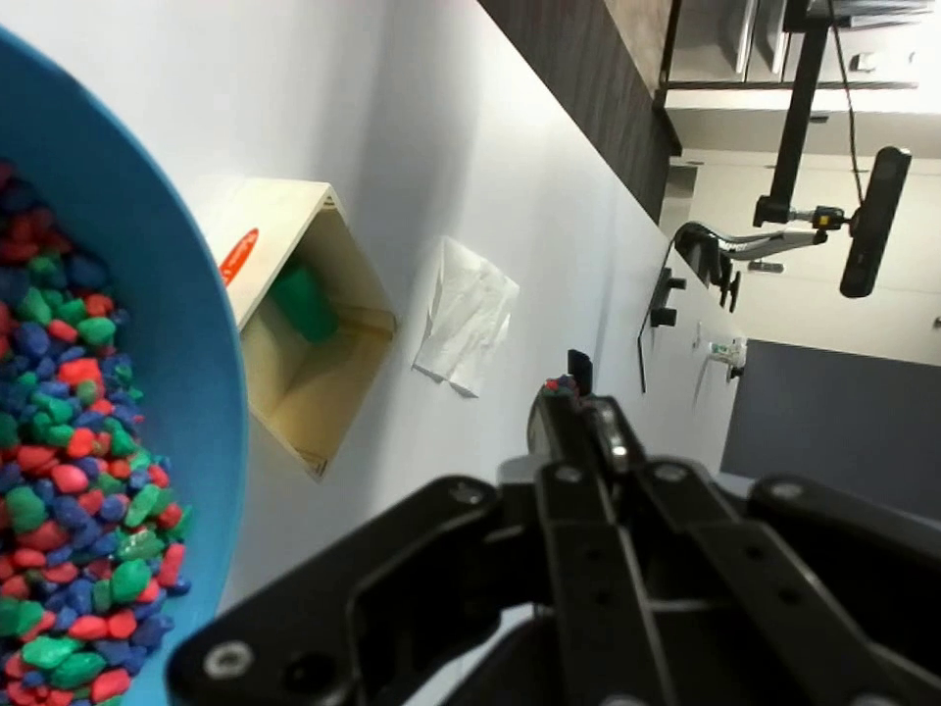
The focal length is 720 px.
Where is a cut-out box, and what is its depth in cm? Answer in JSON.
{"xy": [280, 219], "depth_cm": 40.4}
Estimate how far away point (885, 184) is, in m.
0.80
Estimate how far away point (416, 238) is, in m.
0.62
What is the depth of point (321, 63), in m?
0.48
